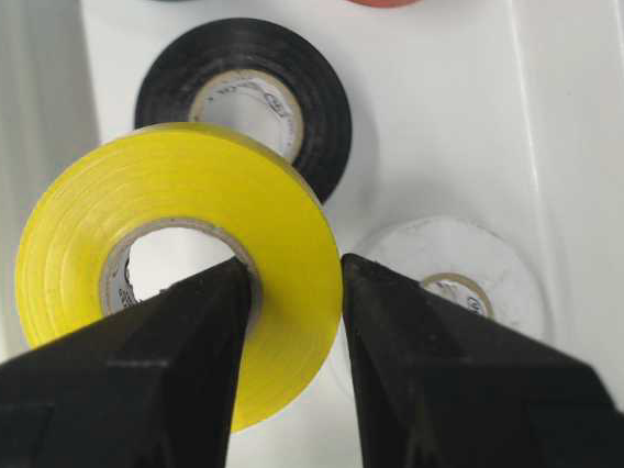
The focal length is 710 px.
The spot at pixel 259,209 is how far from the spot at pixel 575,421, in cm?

I'd say 9.2 centimetres.

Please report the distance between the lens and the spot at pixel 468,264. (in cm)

Looks like 25.0 centimetres.

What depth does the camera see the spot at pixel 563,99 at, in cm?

Somewhere near 27.0 centimetres.

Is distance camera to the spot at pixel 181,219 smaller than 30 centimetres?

yes

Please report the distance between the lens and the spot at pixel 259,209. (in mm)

Somewhere near 155 millimetres.

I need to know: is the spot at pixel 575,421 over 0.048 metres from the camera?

yes

